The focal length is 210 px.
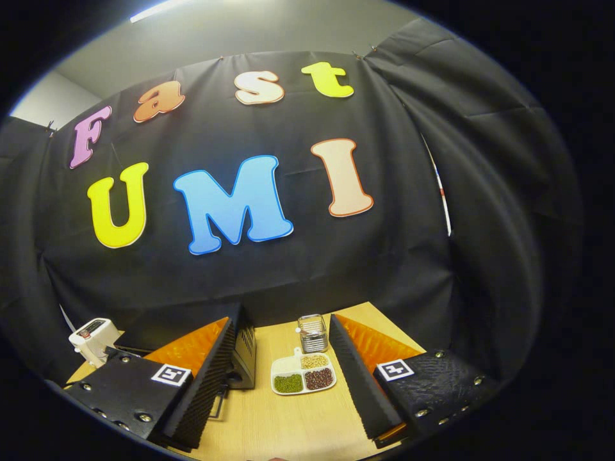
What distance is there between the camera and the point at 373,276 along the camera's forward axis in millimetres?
787

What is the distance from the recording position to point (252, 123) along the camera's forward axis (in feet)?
2.07

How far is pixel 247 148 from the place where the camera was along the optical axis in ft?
2.09

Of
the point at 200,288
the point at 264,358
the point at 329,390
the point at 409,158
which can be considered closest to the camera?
the point at 329,390

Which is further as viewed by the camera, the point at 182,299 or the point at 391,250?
the point at 391,250

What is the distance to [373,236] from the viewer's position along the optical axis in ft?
2.52

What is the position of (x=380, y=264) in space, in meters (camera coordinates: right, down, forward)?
(0.294, 0.149, 0.789)

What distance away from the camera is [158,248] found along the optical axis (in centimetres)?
57.5

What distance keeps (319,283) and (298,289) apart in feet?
0.26

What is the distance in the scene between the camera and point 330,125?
0.70m

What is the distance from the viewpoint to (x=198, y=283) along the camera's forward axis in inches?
24.39

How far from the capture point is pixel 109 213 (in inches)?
19.91

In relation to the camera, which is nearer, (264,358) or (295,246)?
(264,358)

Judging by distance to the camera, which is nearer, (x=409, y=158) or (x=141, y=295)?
(x=141, y=295)

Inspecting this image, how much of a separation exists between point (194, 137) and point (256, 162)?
0.838 ft

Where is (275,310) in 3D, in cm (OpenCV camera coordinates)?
(-10.9, 32.6, 69.3)

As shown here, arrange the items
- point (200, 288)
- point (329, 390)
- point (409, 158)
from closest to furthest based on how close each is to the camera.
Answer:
point (329, 390)
point (200, 288)
point (409, 158)

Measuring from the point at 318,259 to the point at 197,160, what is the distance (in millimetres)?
574

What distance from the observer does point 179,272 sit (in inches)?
23.63

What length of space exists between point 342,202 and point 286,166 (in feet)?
0.79

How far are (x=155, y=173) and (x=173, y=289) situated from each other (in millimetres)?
476

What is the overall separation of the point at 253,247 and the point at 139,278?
1.511 ft

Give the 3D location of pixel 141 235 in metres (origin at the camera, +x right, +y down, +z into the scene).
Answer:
(-0.571, 0.018, 0.553)
